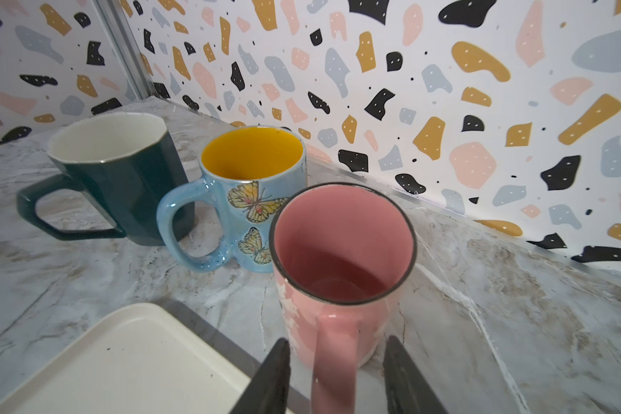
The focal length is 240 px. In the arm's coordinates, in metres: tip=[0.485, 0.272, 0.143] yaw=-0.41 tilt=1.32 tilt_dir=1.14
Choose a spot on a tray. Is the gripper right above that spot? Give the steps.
Tray: at (129, 363)
Spot straight below the gripper: (333, 360)
Offset right in the image ≈ -0.153 m
Offset up in the image ≈ 0.033 m
Image right, in the arm's axes = (cos(yaw), sin(yaw)) = (cos(-0.41), sin(-0.41)) = (0.917, -0.399)
Image up, in the arm's axes = (-sin(yaw), cos(yaw)) = (0.399, 0.917)
Move = offset right * image right + offset up * image up = -0.153 * (0.917, -0.399) + 0.033 * (0.399, 0.917) = (-0.127, 0.091) m
Target = tip + move = (0.485, 0.272) + (-0.127, 0.091) = (0.358, 0.363) m
Distance to move = sqrt((-0.127)^2 + 0.091^2) = 0.156 m
Lined up (within 0.02 m)? 0.156 >= 0.02, so no
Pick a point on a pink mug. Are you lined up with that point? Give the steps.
Pink mug: at (341, 241)
Spot straight below the gripper: (333, 360)
Offset right in the image ≈ 0.008 m
Offset up in the image ≈ 0.091 m
Image right, in the arm's axes = (cos(yaw), sin(yaw)) = (cos(-0.41), sin(-0.41)) = (0.917, -0.399)
Image up, in the arm's axes = (-sin(yaw), cos(yaw)) = (0.399, 0.917)
Move = offset right * image right + offset up * image up = 0.008 * (0.917, -0.399) + 0.091 * (0.399, 0.917) = (0.044, 0.080) m
Target = tip + move = (0.485, 0.272) + (0.044, 0.080) = (0.529, 0.352) m
Distance to move = sqrt(0.044^2 + 0.080^2) = 0.091 m
Lined up (within 0.02 m)? 0.091 >= 0.02, so no
